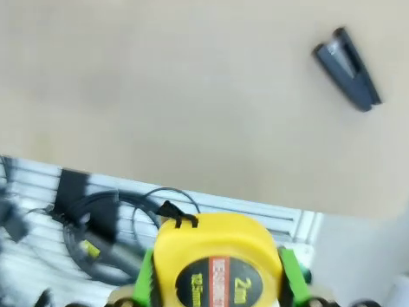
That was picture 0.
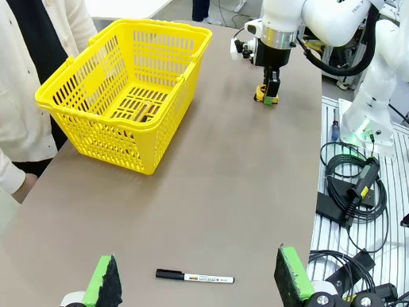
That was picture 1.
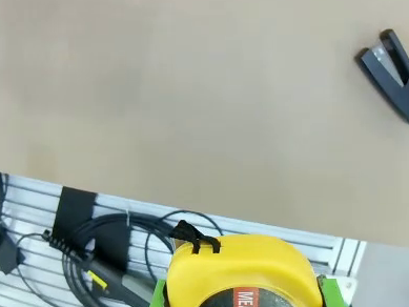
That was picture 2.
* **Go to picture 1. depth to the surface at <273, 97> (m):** 0.747
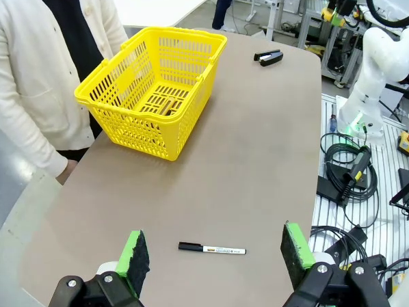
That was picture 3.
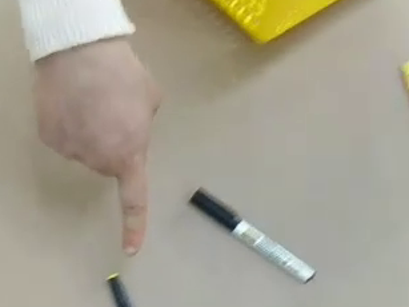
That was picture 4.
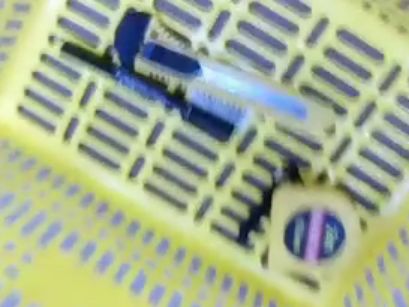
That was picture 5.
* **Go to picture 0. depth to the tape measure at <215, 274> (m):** 0.113
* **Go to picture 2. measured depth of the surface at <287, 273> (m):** 0.111
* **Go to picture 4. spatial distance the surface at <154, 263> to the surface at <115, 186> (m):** 0.083
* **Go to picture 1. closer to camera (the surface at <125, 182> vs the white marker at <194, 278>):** white marker at <194, 278>
